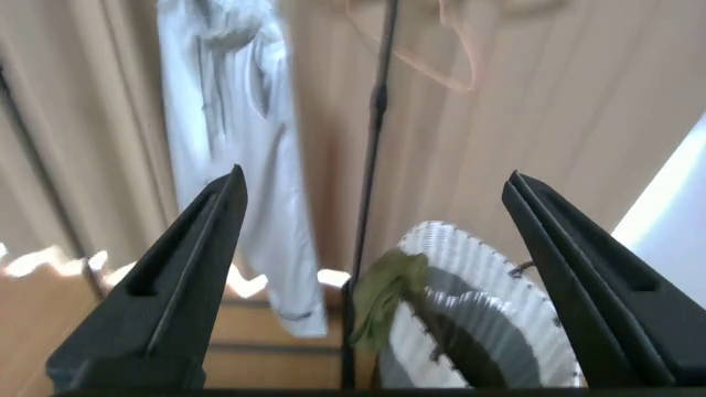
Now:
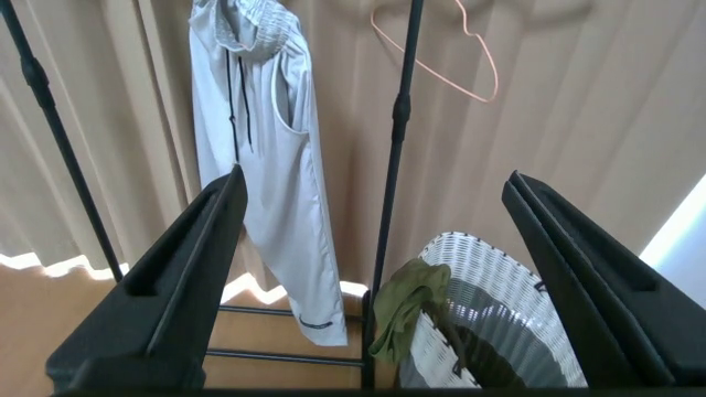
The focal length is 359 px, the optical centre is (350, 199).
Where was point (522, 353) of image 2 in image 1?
[497, 337]
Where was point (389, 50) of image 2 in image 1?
[366, 40]
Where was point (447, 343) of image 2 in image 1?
[425, 331]
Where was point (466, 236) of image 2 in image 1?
[443, 225]
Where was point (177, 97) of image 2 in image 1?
[146, 84]
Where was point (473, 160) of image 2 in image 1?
[450, 150]
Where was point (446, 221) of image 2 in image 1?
[424, 210]
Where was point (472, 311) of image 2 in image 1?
[450, 298]
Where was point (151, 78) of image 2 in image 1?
[118, 64]
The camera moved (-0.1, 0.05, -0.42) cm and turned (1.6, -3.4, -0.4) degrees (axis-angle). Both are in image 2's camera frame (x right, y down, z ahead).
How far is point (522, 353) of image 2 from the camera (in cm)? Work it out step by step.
Match in image 1: (497, 337)
Lens distortion: small
Corrected for the turn = (497, 337) rotated by (-1.6, 3.4, 0.4) degrees = (523, 354)
Parallax in x = 523 - 522 = 1 px, too small to triangulate
Depth by eye ≈ 83.5 cm
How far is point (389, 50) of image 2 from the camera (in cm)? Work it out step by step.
Match in image 1: (366, 40)
Lens distortion: small
Corrected for the turn = (366, 40) rotated by (-1.6, 3.4, 0.4) degrees = (388, 51)
Parallax in x = 388 - 389 = -1 px, too small to triangulate
Depth by eye ≈ 76.0 cm
